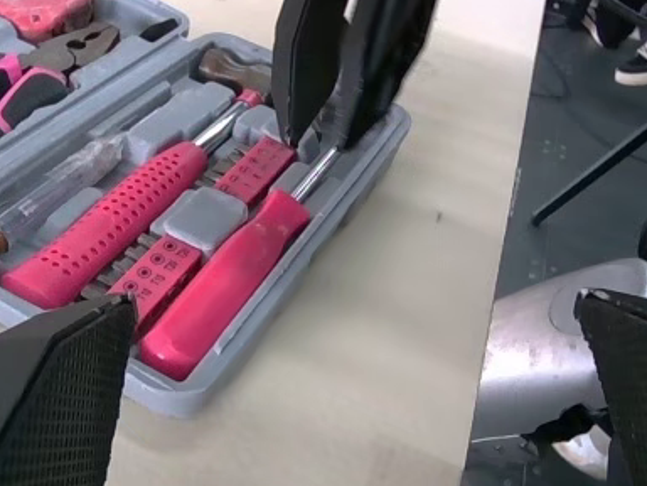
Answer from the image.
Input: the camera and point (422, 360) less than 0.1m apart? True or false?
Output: False.
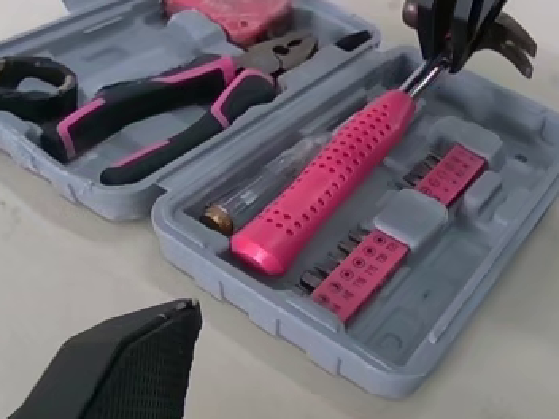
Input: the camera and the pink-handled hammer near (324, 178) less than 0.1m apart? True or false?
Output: False.
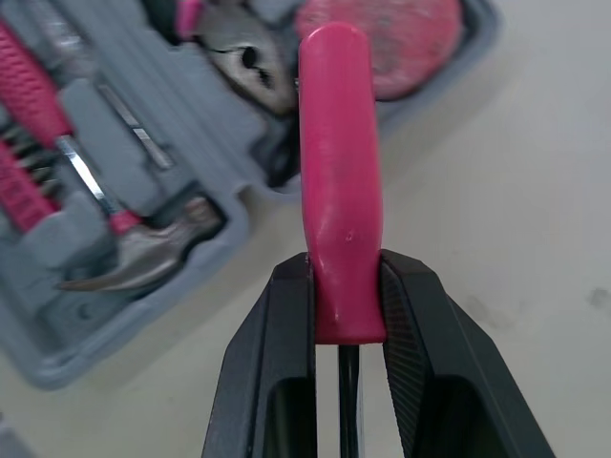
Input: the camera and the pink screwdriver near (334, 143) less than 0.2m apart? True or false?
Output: True.
